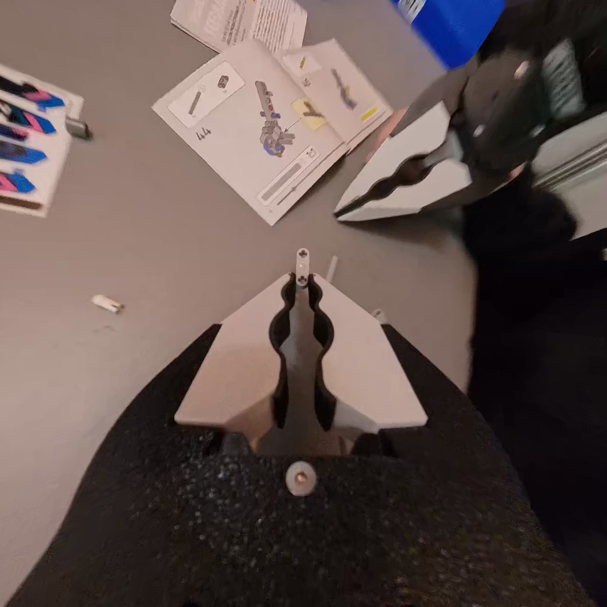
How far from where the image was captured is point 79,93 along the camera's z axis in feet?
0.470

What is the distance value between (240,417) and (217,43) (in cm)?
27.9

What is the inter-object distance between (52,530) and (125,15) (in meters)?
0.290

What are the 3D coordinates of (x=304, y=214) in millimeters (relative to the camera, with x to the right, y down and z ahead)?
(1, -70, 201)

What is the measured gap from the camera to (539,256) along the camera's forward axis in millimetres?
290

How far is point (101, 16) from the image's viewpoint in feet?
0.534

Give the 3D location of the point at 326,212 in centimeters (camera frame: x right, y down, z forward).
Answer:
(1.9, -7.6, 21.3)

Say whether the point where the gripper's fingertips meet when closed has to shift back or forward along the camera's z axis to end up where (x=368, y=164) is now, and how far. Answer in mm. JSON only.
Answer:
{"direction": "forward", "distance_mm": 42}

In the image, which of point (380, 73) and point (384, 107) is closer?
point (384, 107)

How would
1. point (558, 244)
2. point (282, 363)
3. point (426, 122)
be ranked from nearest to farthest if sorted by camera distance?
point (282, 363) → point (426, 122) → point (558, 244)

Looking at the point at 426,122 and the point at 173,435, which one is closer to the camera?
the point at 173,435

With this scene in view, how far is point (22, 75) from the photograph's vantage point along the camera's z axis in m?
0.132

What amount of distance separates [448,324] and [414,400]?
0.710ft

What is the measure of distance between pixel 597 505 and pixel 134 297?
0.998 ft

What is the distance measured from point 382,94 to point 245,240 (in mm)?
293

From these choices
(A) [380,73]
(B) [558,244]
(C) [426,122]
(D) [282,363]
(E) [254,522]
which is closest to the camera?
(E) [254,522]

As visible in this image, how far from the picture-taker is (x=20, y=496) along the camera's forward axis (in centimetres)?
9.3

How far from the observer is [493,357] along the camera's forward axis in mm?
255

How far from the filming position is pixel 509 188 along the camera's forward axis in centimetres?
28.0

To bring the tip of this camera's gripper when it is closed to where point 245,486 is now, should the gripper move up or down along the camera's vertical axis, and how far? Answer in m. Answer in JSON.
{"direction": "down", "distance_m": 0.049}

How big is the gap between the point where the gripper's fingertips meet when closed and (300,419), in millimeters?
84

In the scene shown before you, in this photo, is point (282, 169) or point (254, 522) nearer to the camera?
point (254, 522)

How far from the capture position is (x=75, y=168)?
132mm

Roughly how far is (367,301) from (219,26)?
25.4 centimetres

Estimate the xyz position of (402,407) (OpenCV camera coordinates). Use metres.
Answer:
(0.026, 0.028, 0.068)

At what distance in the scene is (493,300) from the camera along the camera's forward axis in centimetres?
30.8

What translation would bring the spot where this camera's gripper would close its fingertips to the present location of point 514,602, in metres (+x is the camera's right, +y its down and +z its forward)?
(0.030, 0.058, -0.116)
